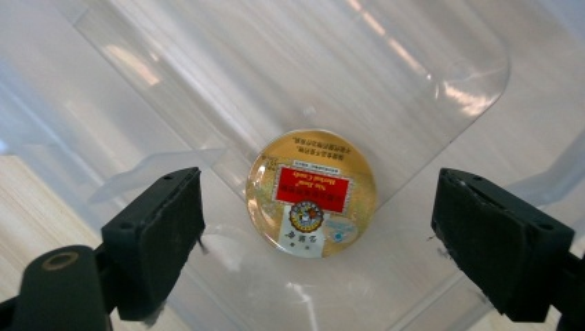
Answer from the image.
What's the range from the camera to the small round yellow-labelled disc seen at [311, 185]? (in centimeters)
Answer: 15 centimeters.
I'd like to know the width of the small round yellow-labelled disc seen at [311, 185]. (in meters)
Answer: 0.07 meters.
